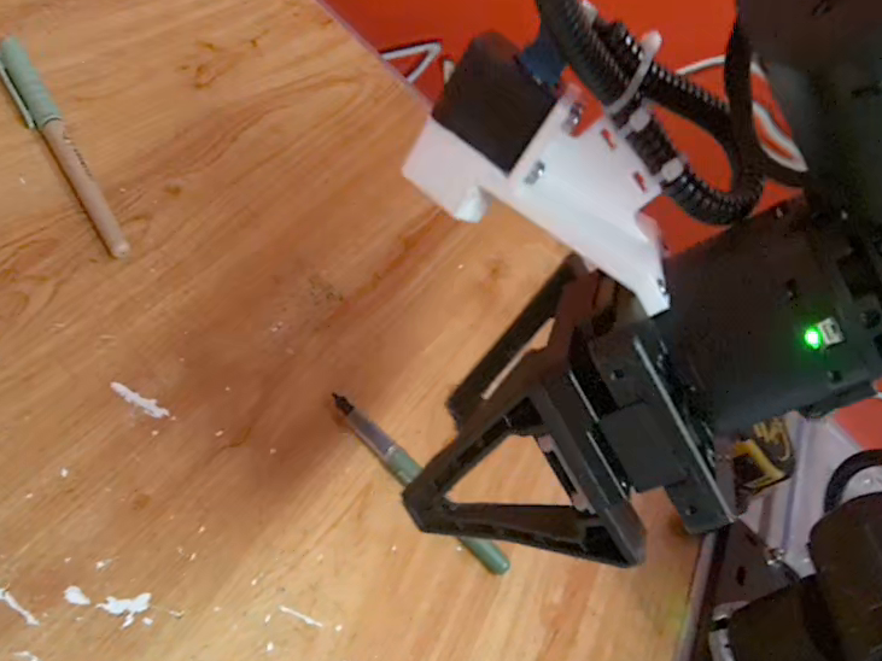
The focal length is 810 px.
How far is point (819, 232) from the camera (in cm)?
22.8
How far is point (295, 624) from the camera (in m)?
0.348
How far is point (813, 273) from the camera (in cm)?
22.8
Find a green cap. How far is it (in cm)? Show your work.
Location: (10, 59)
Edges: (1, 42), (46, 122)
Size in pixels = sqrt((46 - 1)^2 + (122 - 42)^2) = 92 px
True size: about 5.1 cm
Distance from the camera = focal length * true size / size in pixels = 810 * 5.1 / 92 = 44.9 cm
